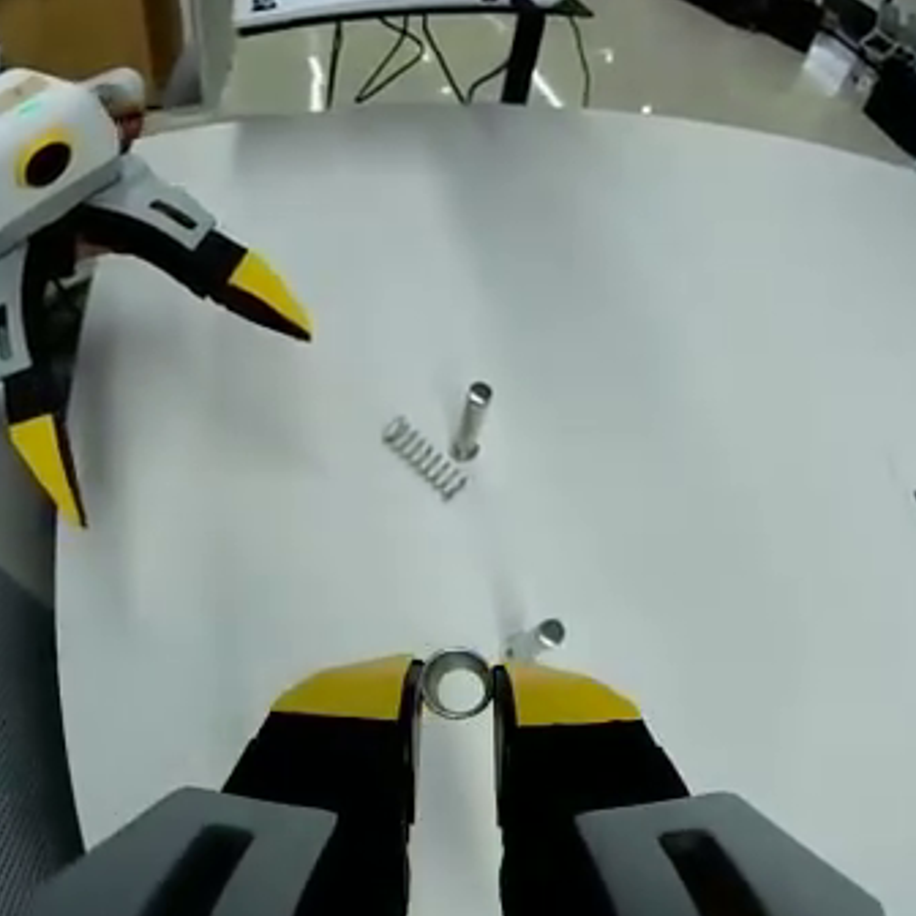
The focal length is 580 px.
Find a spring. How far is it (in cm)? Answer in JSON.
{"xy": [413, 448], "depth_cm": 31.2}
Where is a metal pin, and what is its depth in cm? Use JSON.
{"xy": [481, 393], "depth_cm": 27.1}
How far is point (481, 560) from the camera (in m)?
0.29
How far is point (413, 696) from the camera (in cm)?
9.5
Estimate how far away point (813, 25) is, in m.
3.39
